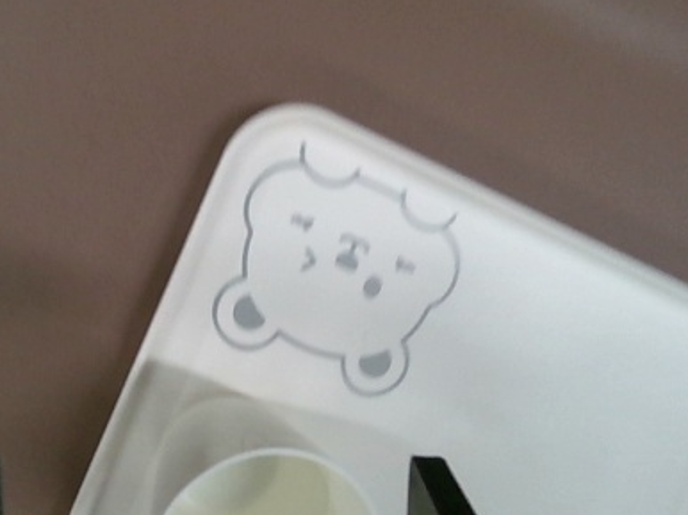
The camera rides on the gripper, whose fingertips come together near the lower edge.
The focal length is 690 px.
> How far should the end effector advance along its axis to be level with the tray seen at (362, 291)? Tell me briefly.
Roughly 0.137 m.
> Give me the side offset to the tray, measured from the fingertips. Tell me briefly.
Estimate: 0.059 m to the right.
